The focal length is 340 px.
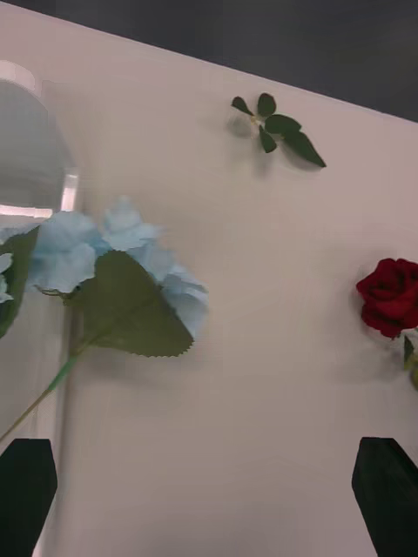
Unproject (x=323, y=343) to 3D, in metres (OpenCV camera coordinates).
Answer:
(0.139, 0.077, 0.406)

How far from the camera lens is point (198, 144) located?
15.54 inches

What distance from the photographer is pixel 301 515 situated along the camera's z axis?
35.7 centimetres

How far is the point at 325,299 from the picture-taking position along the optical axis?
1.373ft

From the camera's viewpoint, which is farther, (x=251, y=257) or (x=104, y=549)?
(x=251, y=257)

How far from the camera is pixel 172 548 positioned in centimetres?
30.7

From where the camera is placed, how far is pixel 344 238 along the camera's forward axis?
448 mm

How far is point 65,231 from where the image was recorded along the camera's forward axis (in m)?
0.224

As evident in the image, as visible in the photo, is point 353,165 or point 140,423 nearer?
point 140,423

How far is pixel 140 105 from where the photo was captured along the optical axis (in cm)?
37.6

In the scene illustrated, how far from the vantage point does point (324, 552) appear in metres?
0.358

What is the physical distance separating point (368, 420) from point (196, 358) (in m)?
0.234

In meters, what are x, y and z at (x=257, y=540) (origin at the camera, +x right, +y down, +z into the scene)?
(0.050, 0.261, 0.335)

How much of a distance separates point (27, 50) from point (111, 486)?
429 millimetres

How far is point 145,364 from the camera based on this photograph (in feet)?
1.077

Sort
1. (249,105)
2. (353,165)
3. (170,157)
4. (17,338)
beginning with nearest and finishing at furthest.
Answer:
1. (17,338)
2. (170,157)
3. (249,105)
4. (353,165)

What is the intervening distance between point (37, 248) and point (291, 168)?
330 millimetres

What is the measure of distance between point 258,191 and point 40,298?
0.267m

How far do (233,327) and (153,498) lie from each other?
17.7 cm

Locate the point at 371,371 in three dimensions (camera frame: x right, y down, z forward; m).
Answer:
(0.206, 0.116, 0.425)

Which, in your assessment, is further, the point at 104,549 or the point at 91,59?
the point at 91,59

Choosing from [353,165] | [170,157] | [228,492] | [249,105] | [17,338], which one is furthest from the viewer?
[353,165]

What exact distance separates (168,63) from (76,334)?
327mm
